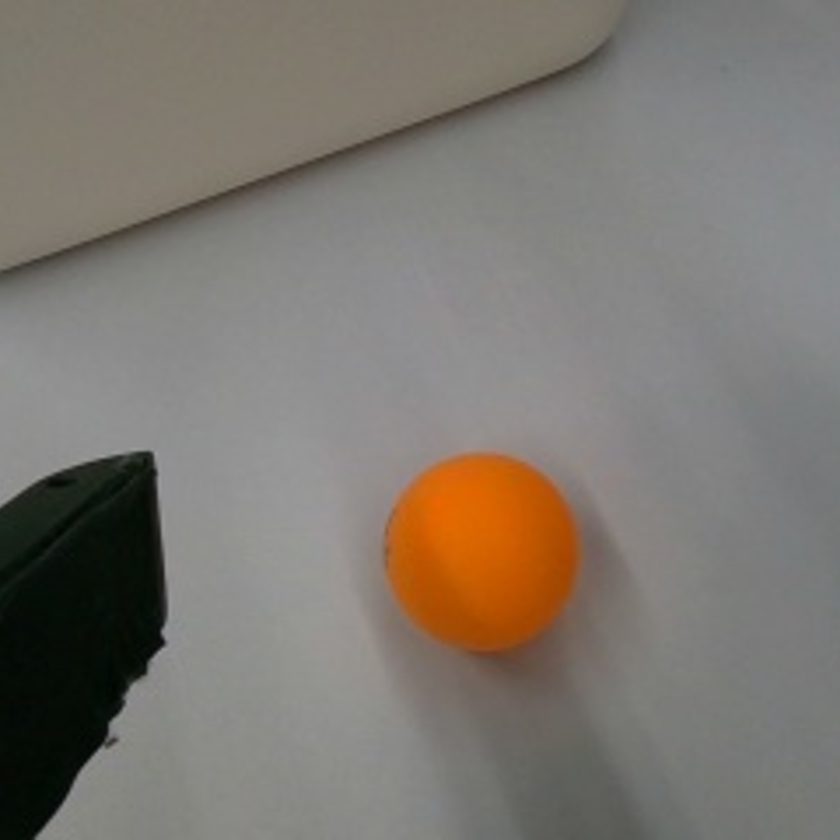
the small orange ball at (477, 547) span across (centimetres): 4
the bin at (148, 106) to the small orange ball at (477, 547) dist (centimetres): 14
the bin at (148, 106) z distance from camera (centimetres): 19
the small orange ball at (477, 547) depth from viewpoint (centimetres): 14
